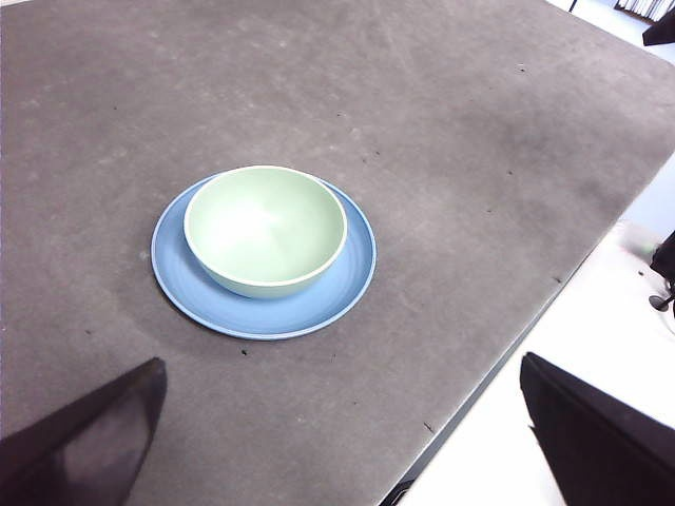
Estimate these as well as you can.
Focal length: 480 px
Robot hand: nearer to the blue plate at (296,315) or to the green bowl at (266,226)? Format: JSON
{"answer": "blue plate"}
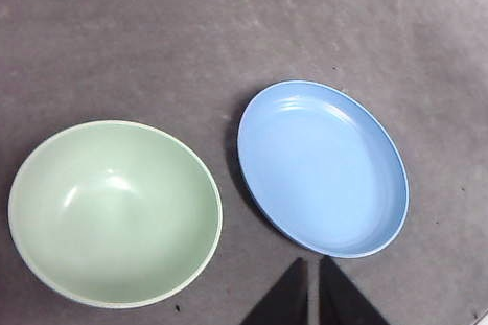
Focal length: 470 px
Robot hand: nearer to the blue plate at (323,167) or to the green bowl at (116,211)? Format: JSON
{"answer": "green bowl"}
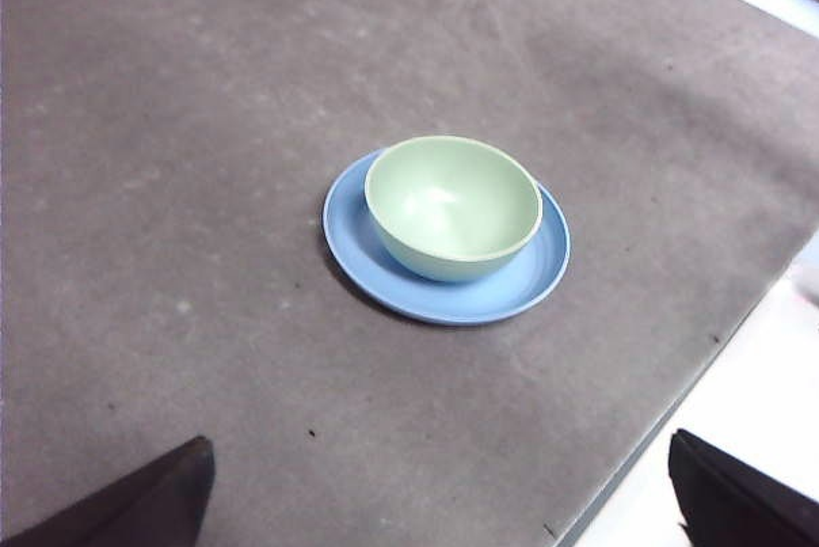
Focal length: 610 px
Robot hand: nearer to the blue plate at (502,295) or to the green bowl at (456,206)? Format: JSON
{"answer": "blue plate"}
